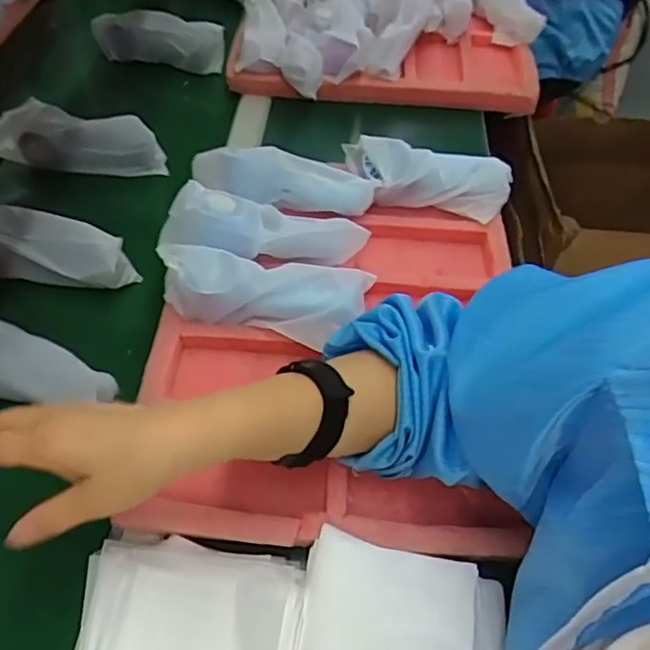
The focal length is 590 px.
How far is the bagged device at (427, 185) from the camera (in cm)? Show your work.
Endpoints: (345, 163), (509, 193)
True size ~ 18.3 cm
Size in pixels = sqrt((509 - 345)**2 + (193 - 163)**2) = 167 px
Depth = focal length * true size / size in pixels = 590 * 18.3 / 167 = 64.7 cm
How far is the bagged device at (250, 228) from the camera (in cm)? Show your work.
Endpoints: (168, 209), (366, 241)
True size ~ 19.4 cm
Size in pixels = sqrt((366 - 168)**2 + (241 - 209)**2) = 201 px
Depth = focal length * true size / size in pixels = 590 * 19.4 / 201 = 56.9 cm
